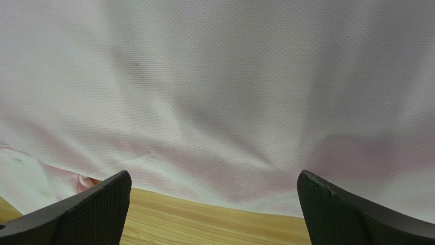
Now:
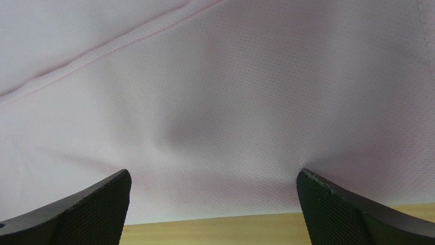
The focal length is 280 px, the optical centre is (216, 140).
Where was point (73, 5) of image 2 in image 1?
out of view
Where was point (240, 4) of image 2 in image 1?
out of view
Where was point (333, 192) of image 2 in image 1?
on the gripper
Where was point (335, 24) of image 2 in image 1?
out of view
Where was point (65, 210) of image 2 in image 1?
on the gripper
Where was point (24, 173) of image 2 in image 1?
[94, 13]
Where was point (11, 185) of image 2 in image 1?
[66, 33]
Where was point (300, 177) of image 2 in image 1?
on the gripper
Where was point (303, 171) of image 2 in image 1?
on the gripper
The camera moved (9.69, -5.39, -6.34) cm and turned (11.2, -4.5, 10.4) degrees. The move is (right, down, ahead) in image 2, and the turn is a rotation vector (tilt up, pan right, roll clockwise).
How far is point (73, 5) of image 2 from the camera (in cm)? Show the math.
In image 1: out of view, so can't triangulate
Depth by eye ≈ 14.5 cm
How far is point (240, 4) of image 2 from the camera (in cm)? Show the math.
In image 1: out of view, so can't triangulate
Depth by eye ≈ 12.1 cm
